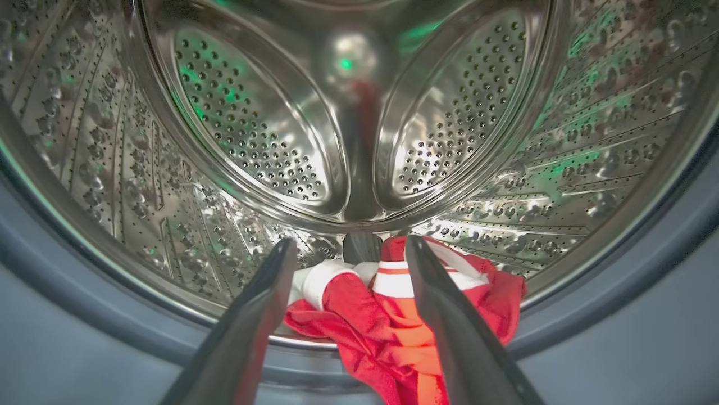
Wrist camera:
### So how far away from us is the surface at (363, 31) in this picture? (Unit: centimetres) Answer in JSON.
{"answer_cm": 29.9}

